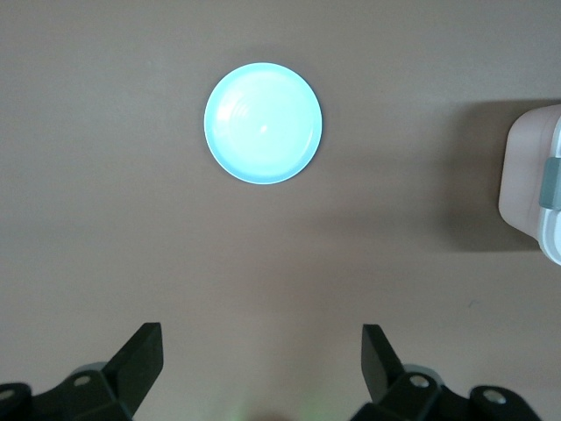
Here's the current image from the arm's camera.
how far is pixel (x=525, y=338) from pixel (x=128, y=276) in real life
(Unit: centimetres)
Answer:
76
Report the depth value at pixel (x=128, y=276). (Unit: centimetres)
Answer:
62
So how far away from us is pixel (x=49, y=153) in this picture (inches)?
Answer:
22
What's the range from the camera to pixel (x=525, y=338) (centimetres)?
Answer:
65
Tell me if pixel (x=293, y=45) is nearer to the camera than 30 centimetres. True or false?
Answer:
false
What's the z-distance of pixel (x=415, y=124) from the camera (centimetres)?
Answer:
55
